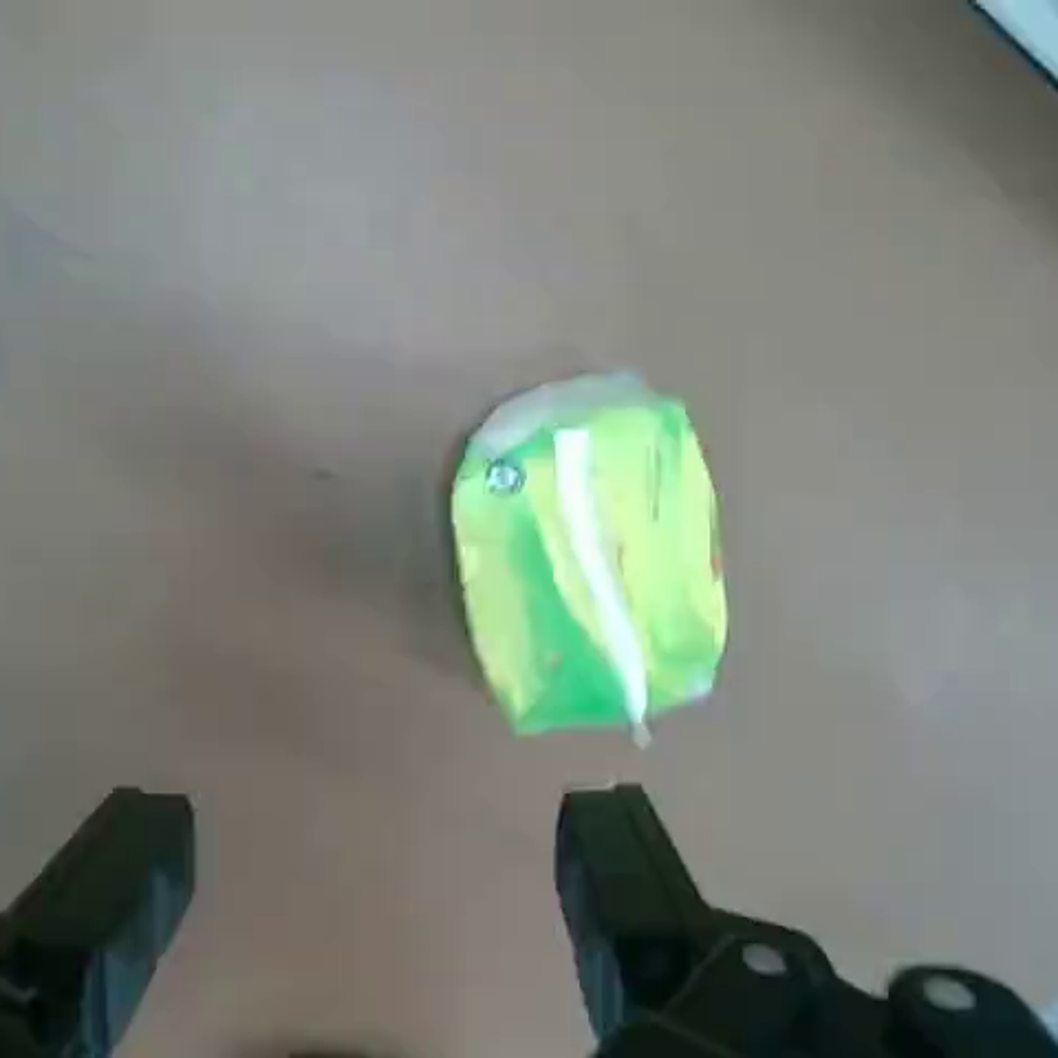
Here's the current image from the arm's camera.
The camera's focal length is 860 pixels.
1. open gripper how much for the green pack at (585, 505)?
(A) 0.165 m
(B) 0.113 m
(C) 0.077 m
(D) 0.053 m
(B)
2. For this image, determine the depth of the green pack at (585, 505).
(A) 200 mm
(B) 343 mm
(B)
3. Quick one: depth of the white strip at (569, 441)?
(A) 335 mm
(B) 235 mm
(A)
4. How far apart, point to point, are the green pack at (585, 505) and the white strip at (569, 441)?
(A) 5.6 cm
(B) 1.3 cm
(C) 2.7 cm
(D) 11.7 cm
(C)
